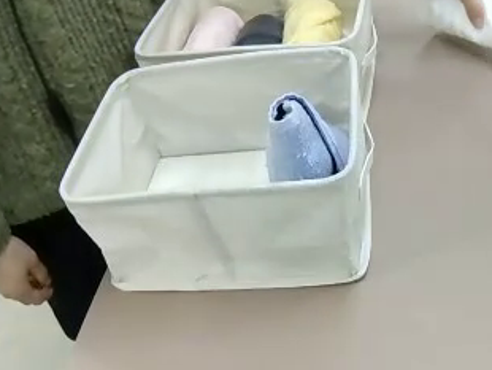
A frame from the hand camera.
[request] Would the light blue towel go between two walls 3 cm apart? Answer yes or no.
[reply] no
